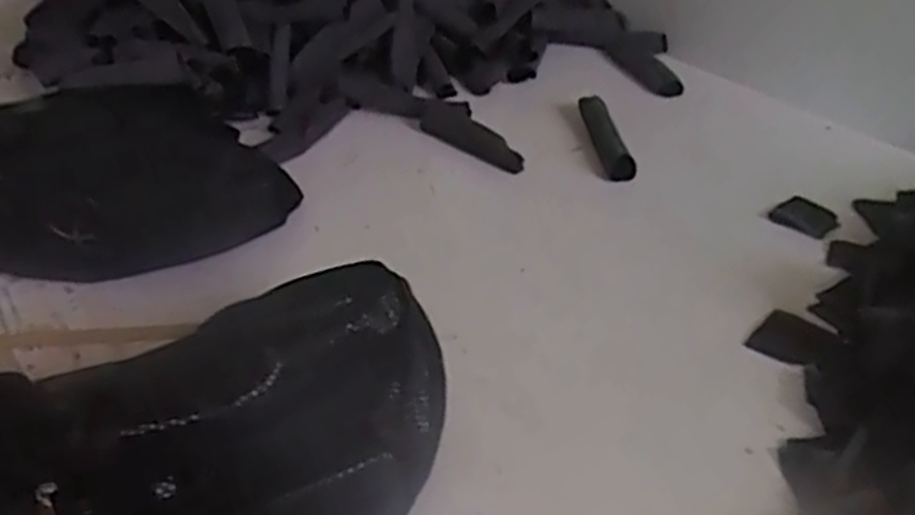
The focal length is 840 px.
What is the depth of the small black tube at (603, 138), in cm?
87.5
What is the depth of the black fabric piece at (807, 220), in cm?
75.2
